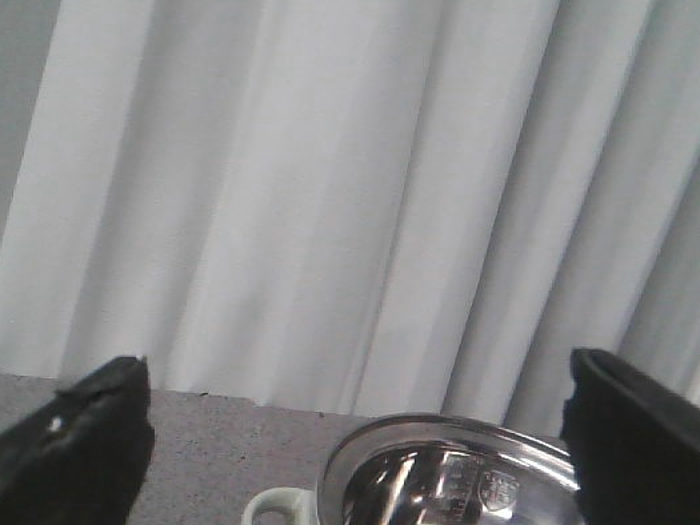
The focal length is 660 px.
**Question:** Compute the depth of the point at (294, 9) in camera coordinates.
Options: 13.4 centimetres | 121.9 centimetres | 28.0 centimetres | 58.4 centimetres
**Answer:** 58.4 centimetres

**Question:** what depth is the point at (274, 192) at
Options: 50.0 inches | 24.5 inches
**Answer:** 24.5 inches

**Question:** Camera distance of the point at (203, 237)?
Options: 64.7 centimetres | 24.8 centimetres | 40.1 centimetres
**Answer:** 64.7 centimetres

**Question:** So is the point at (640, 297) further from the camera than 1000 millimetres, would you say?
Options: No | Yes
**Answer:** No

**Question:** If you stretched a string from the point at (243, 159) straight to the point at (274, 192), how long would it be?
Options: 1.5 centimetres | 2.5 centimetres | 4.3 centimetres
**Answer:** 4.3 centimetres

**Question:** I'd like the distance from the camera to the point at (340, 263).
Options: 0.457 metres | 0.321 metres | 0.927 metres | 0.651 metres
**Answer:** 0.651 metres

